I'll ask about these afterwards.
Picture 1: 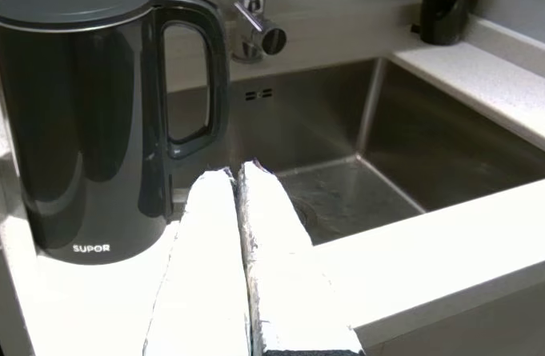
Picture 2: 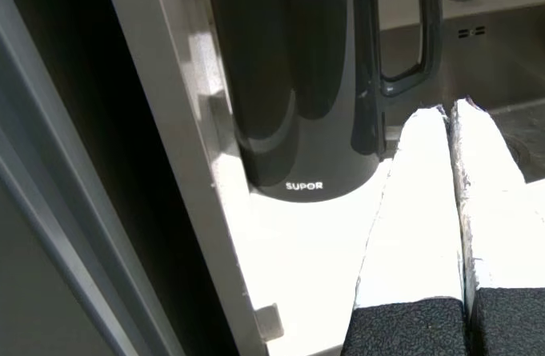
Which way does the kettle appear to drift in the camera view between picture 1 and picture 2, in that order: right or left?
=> right
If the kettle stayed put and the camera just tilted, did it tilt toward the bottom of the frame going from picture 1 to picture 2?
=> yes
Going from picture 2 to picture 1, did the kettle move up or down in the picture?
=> down
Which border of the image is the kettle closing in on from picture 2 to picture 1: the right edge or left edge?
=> left edge
